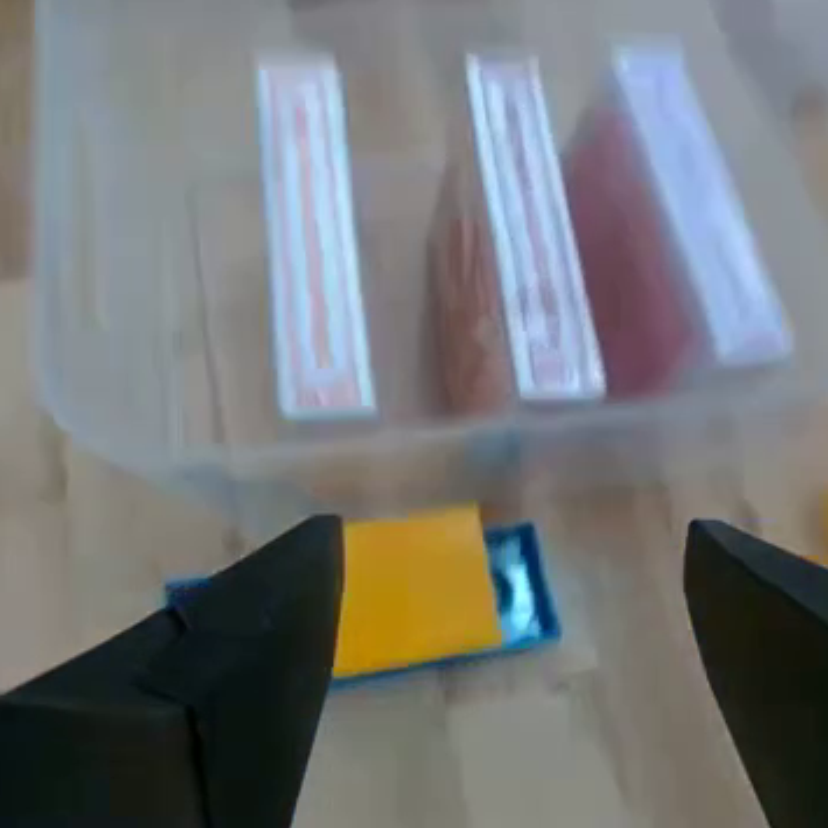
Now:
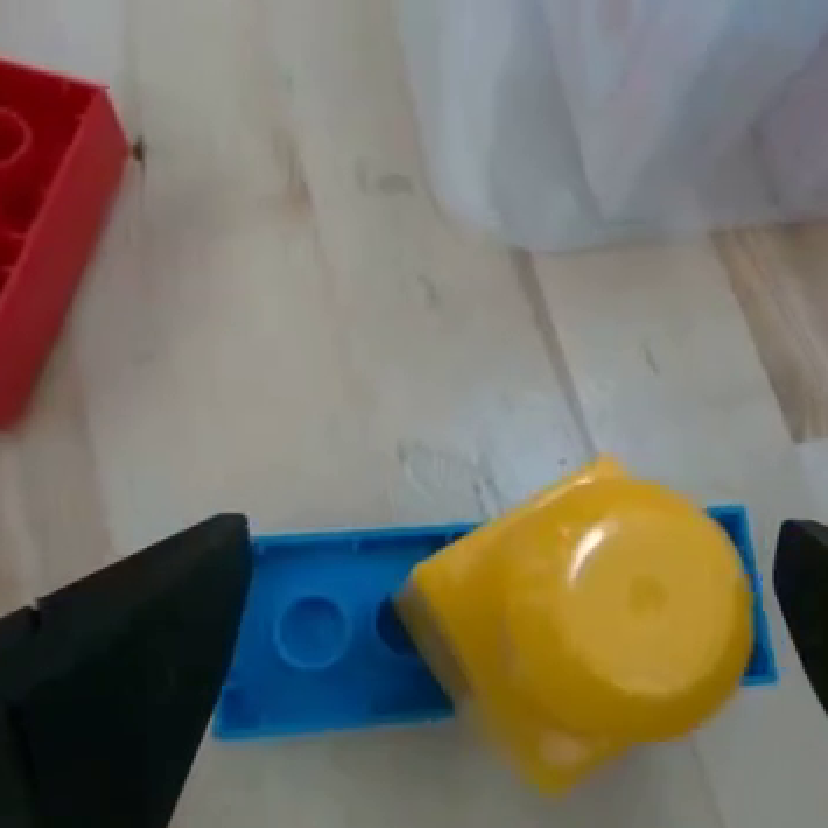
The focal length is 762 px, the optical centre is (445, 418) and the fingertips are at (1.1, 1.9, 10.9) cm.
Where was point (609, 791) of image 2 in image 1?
out of view
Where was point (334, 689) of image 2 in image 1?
out of view
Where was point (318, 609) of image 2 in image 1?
out of view
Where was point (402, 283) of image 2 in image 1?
[132, 561]
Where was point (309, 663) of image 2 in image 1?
out of view
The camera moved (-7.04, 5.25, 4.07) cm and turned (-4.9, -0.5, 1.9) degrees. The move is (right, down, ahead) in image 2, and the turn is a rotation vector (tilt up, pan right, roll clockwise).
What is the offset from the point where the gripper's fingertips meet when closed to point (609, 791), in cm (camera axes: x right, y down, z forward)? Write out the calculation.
Match in image 1: out of view, so can't triangulate
Estimated depth ≈ 13.6 cm
Right of the camera = (x - centre x) × depth / focal length = (609 - 445) × 13.6 / 762 = 2.9 cm
Down from the camera = (y - centre y) × depth / focal length = (791 - 418) × 13.6 / 762 = 6.7 cm
Offset = (right, down, depth) - fingertips = (2.9, 6.7, 13.6) - (1.1, 1.9, 10.9) = (1.8, 4.8, 2.7) cm
Between the fingers? no
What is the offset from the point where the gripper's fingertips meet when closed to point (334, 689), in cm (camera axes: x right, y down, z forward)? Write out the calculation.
Match in image 1: out of view, so can't triangulate
Estimated depth ≈ 12.5 cm
Right of the camera = (x - centre x) × depth / focal length = (334 - 445) × 12.5 / 762 = -1.8 cm
Down from the camera = (y - centre y) × depth / focal length = (689 - 418) × 12.5 / 762 = 4.4 cm
Offset = (right, down, depth) - fingertips = (-1.8, 4.4, 12.5) - (1.1, 1.9, 10.9) = (-2.9, 2.5, 1.6) cm
Between the fingers? no
